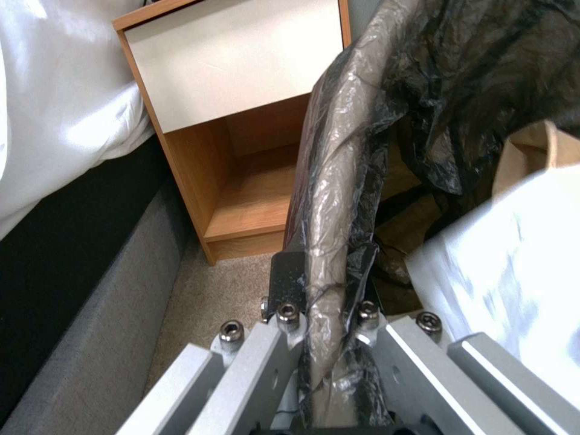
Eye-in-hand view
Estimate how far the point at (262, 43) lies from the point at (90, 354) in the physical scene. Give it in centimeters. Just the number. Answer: 44.5
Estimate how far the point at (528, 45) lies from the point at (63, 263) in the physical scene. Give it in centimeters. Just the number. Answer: 53.1
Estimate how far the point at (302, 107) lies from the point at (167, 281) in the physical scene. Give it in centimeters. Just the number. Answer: 49.0
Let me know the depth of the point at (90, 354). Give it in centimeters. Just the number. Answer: 43.3
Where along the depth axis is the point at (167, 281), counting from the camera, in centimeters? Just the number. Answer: 66.8
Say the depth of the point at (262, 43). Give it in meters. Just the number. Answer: 0.478
